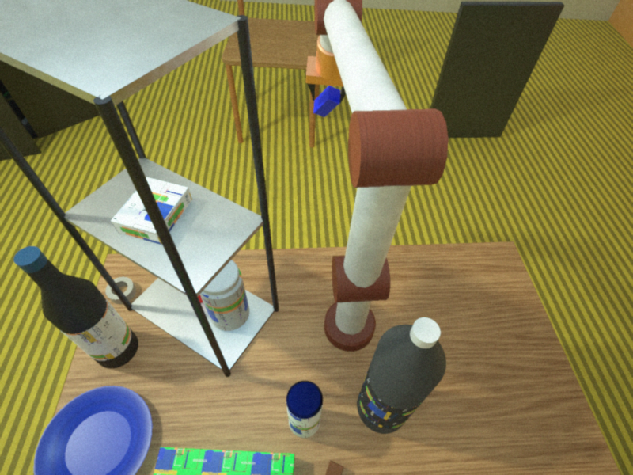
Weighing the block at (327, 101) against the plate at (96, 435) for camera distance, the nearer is the plate.
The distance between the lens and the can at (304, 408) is 54.5 cm.
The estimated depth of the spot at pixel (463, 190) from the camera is 188.8 cm.
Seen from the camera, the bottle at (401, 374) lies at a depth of 46.2 cm.
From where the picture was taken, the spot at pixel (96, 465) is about 60.8 cm away.
